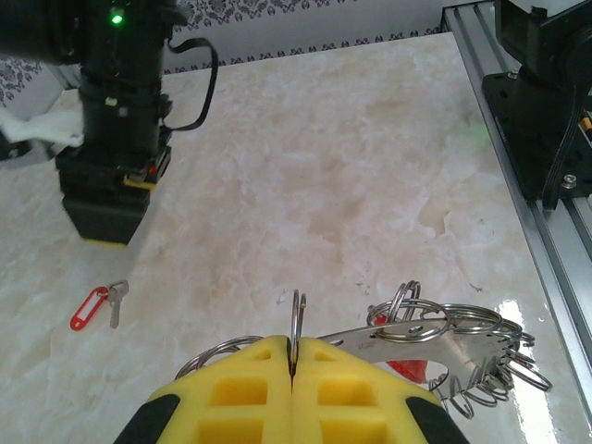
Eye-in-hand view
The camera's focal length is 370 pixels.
Check whether the distance from the camera to pixel [18, 194] exceeds 30cm.
A: No
B: Yes
Answer: B
Depth reading at pixel [582, 233]?
A: 18.3cm
B: 30.9cm
C: 52.2cm
Answer: B
Estimate the extra distance from the camera to pixel [14, 183] compared with pixel [429, 251].
A: 21.2cm
B: 98.9cm
C: 9.8cm
D: 45.8cm
Answer: A
